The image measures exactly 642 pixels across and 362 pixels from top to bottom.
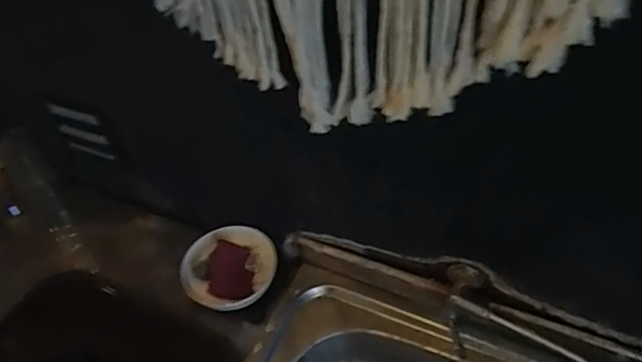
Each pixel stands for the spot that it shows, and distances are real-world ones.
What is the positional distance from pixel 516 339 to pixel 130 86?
715 mm

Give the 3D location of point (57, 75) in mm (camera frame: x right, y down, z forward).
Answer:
(-405, -162, 792)

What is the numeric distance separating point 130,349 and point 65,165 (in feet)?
1.311

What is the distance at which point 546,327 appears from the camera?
0.675m

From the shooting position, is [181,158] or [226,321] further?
[181,158]

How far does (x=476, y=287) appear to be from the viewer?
695mm

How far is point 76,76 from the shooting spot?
798 mm

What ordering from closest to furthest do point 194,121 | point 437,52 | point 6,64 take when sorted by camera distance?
point 437,52 → point 6,64 → point 194,121

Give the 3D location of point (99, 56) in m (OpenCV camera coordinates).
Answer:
(-0.326, -0.183, 0.757)

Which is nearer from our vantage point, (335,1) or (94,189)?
(335,1)

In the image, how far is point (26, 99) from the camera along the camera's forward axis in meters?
0.846

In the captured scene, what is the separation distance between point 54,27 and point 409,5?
525 mm

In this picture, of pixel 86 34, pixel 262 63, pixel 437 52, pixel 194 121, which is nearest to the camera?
pixel 437 52

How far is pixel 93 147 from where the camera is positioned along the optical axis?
0.905 m

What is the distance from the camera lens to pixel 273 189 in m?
1.145

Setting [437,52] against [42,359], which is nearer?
[437,52]

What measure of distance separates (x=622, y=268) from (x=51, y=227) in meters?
0.943

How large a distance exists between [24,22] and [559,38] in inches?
26.51

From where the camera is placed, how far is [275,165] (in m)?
1.115

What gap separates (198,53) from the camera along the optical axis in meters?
0.809

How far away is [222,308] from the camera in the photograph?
2.550ft

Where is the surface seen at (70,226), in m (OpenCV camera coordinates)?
(-0.483, 0.088, 0.994)

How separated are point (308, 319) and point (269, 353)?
0.257ft
